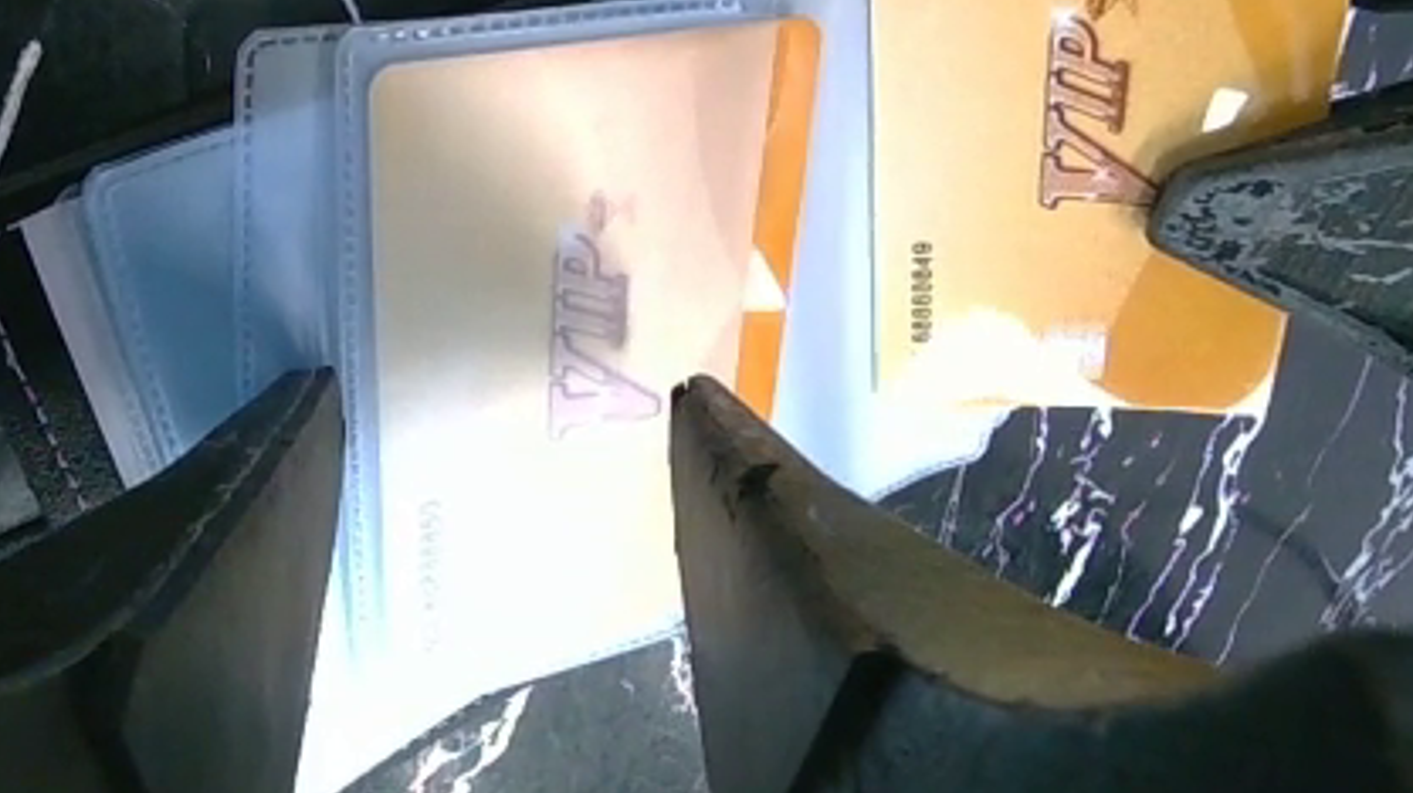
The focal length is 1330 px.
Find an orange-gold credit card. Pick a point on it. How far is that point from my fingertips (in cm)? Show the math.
Where the fingertips would meet: at (496, 401), depth ≈ 14.9 cm
Orange-gold credit card: at (1099, 11), depth ≈ 16.0 cm
Forward = object depth - fingertip depth = 16.0 - 14.9 = 1.1 cm
Right of the fingertips ≈ 7.3 cm
Down from the fingertips ≈ -4.6 cm
Total distance = √(forward² + right² + down²) = √(1.1² + 7.3² + (-4.6)²) = 8.7 cm
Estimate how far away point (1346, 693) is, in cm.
3.6
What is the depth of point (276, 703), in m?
0.118
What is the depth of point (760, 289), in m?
0.164
